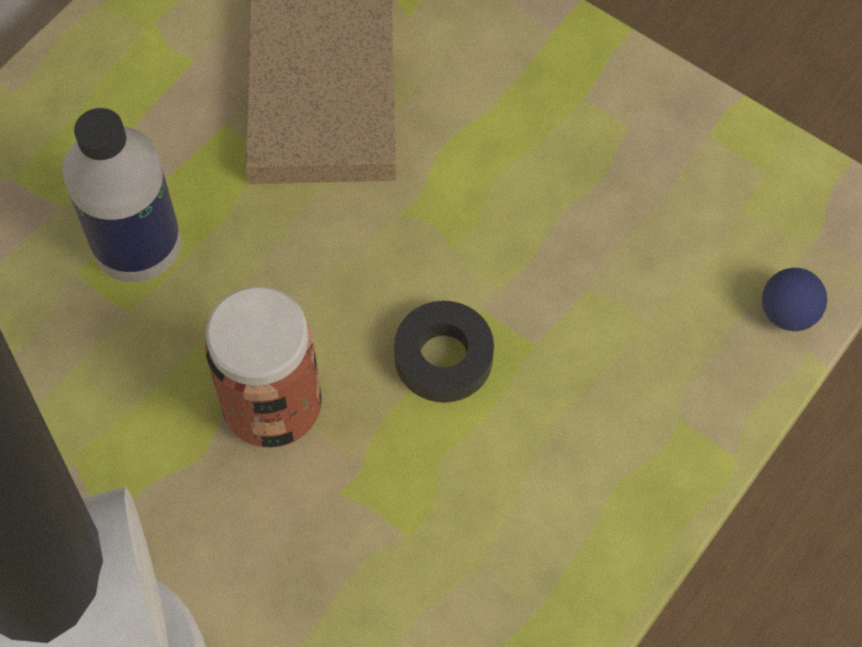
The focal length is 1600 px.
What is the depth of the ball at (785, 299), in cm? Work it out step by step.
Physical size ≈ 4.2 cm
Opposite edges: (762, 299), (827, 299)
Apparent size = 827 − 762 = 65 px
Depth = focal length × physical size / apparent size = 1600 × 4.2 / 65 = 103.4 cm
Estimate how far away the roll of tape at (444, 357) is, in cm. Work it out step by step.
Physical size ≈ 6.9 cm
Opposite edges: (444, 301), (444, 402)
Apparent size = 402 − 301 = 101 px
Depth = focal length × physical size / apparent size = 1600 × 6.9 / 101 = 109.3 cm
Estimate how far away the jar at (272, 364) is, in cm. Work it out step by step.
Physical size ≈ 6.3 cm
Opposite edges: (214, 381), (314, 352)
Apparent size = √((314 − 214)² + (381 − 352)²) = 104 px
Depth = focal length × physical size / apparent size = 1600 × 6.3 / 104 = 96.9 cm
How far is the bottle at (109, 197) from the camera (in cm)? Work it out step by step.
Physical size ≈ 6.0 cm
Opposite edges: (75, 209), (165, 179)
Apparent size = √((165 − 75)² + (209 − 179)²) = 95 px
Depth = focal length × physical size / apparent size = 1600 × 6.0 / 95 = 101.1 cm
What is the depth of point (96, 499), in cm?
81.7
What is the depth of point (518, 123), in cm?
115.6
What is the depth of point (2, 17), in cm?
123.0
